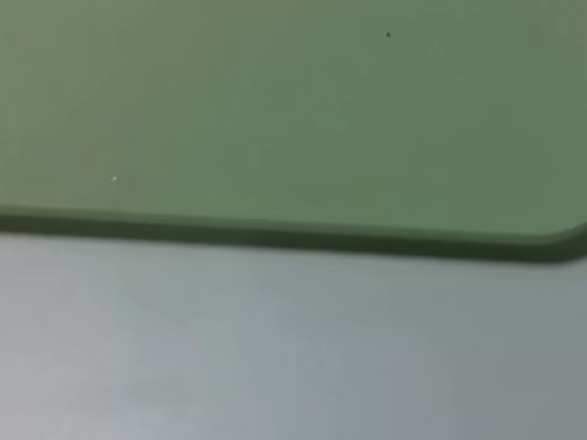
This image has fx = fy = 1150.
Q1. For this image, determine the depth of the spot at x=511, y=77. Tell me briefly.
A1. The depth is 399 mm.

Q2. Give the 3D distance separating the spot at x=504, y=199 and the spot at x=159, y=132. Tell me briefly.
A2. About 120 mm, straight-line.

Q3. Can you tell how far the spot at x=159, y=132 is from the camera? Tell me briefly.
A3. The depth is 403 mm.

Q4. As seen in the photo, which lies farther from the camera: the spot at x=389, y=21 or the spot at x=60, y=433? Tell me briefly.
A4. That would be the spot at x=389, y=21.

